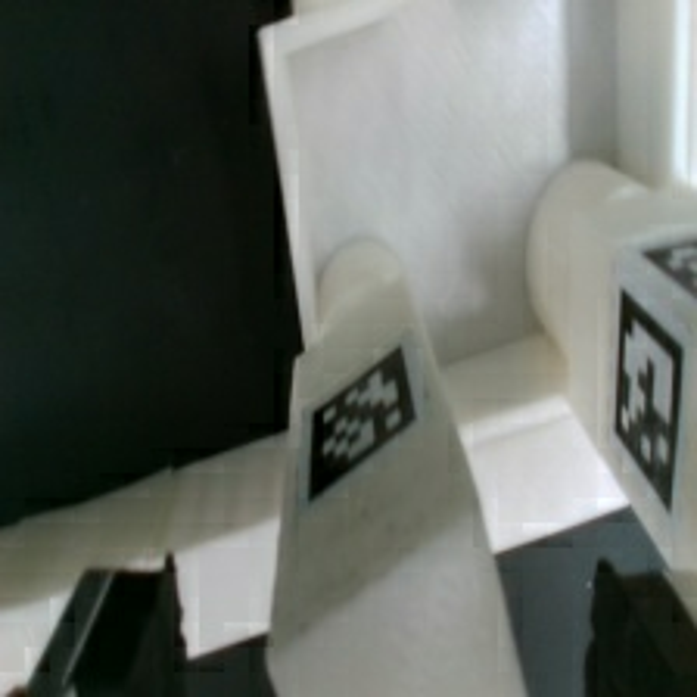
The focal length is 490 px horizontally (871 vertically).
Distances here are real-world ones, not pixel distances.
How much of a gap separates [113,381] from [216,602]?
5.3 cm

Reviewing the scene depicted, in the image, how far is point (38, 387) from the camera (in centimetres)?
15.3

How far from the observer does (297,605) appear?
0.236 ft

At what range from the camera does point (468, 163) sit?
0.148 meters

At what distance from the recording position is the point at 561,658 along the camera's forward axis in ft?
0.628

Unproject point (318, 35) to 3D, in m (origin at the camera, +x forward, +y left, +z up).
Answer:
(0.114, 0.008, 0.040)

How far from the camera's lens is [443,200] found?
14.9 centimetres

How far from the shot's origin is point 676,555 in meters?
0.095

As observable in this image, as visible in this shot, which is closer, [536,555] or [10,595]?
[10,595]

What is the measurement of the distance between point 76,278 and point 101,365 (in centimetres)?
1.7

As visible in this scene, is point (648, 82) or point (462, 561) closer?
point (462, 561)

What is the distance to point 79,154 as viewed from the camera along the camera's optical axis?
14.0cm

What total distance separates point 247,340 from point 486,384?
75 millimetres

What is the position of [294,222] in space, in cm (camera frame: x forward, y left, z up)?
(12.0, 1.5, 1.7)

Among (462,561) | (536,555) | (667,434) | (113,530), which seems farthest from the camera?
(536,555)

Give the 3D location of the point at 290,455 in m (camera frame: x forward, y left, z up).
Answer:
(0.097, 0.012, -0.013)

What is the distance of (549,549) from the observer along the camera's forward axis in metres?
0.181

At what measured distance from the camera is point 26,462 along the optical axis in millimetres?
158

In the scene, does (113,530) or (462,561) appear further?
(113,530)

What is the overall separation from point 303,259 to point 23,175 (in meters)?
0.085

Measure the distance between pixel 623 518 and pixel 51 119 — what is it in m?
0.201

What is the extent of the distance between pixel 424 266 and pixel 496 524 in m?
0.048

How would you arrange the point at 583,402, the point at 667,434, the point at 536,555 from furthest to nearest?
the point at 536,555, the point at 583,402, the point at 667,434
